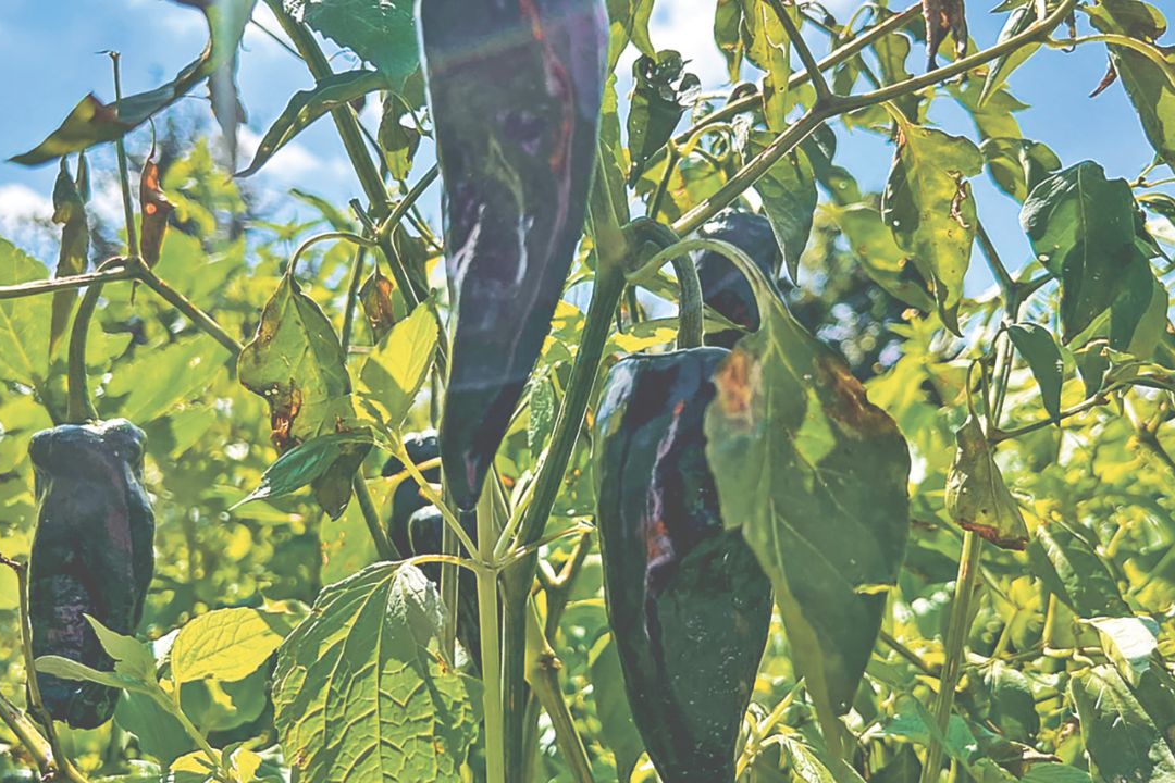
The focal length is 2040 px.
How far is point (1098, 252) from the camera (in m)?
0.68
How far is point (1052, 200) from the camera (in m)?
0.69
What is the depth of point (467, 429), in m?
0.53
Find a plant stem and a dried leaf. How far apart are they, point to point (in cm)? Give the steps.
Plant stem: pixel (124, 170), depth ≈ 75.2 cm
Dried leaf: pixel (151, 212), depth ≈ 75.6 cm
Difference across the image ≈ 1.8 cm
Depth difference = 75.6 − 75.2 = 0.4 cm
Straight-line distance = √(difference across the image² + depth difference²) = √(1.8² + 0.4²) = 1.8 cm
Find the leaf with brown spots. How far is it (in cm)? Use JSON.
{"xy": [809, 489], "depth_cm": 48.8}
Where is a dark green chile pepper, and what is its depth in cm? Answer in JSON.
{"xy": [86, 556], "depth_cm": 77.6}
